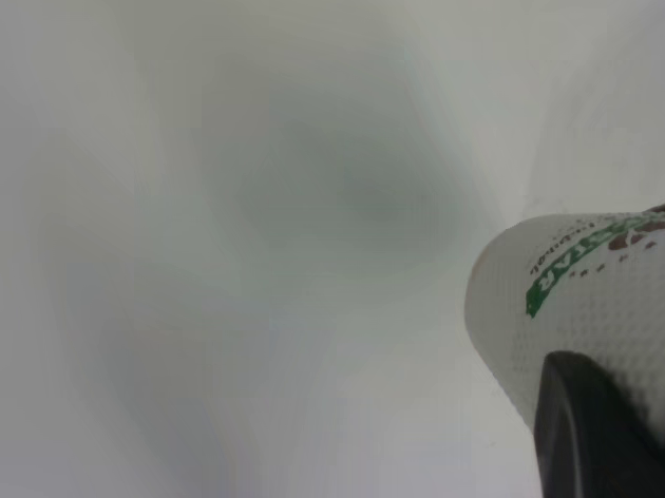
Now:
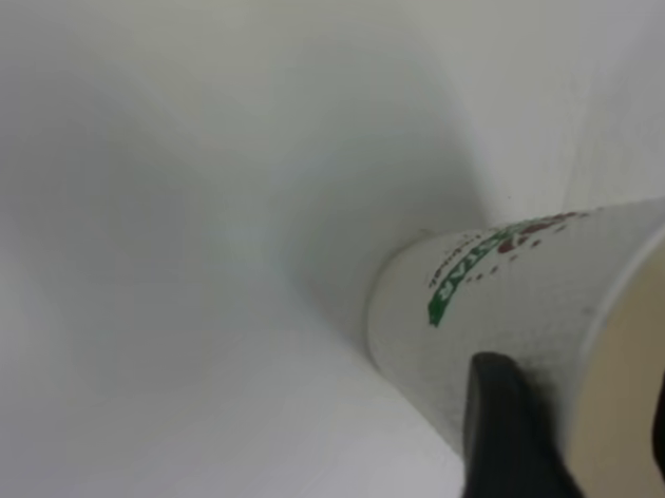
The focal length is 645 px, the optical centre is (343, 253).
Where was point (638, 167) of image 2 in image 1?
[609, 155]
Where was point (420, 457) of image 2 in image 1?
[434, 366]
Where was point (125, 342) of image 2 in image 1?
[237, 281]
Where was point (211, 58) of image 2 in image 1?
[284, 103]
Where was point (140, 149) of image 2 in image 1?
[243, 163]
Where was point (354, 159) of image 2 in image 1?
[380, 162]
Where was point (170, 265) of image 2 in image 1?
[262, 234]
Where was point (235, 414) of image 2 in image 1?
[305, 329]
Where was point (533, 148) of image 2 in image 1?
[517, 146]
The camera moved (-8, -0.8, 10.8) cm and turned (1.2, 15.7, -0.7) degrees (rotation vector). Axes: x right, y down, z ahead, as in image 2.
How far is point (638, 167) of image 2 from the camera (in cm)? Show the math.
Match in image 1: (609, 155)
Lens distortion: small
Without the rotation = (609, 155) rotated by (-1.2, -15.7, 0.7) degrees = (419, 177)
Shift in x = 419 - 638 = -219 px
Pixels from centre = 419 - 343 = 76 px
Depth = (focal length * move right - pixels from centre * move ahead) / shift = (645 * (-8) - 76 * 10.8) / (-219) = (-5160 - 820.8) / (-219) = -5980.8 / (-219) = 27.3 cm
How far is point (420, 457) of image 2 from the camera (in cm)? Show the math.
Match in image 1: (434, 366)
Lens distortion: small
Without the rotation = (434, 366) rotated by (-1.2, -15.7, 0.7) degrees = (255, 380)
Shift in x = 255 - 420 = -165 px
Pixels from centre = 255 - 343 = -88 px
Depth = (focal length * move right - pixels from centre * move ahead) / shift = (645 * (-8) - (-88) * 10.8) / (-165) = (-5160 - (-950.4)) / (-165) = -4209.6 / (-165) = 25.5 cm
